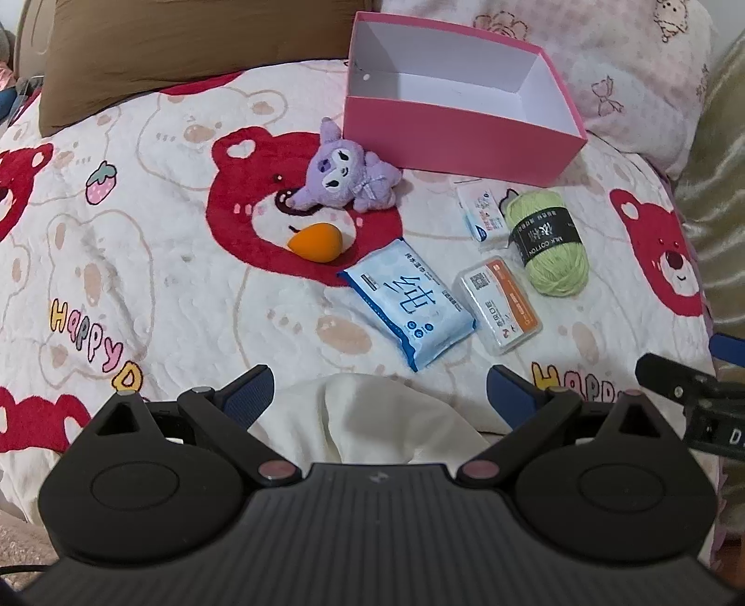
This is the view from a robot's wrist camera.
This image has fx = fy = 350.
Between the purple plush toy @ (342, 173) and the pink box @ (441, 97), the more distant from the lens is the pink box.
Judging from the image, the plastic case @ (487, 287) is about 92 mm long.
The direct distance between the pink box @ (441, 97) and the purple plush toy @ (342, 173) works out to 238 mm.
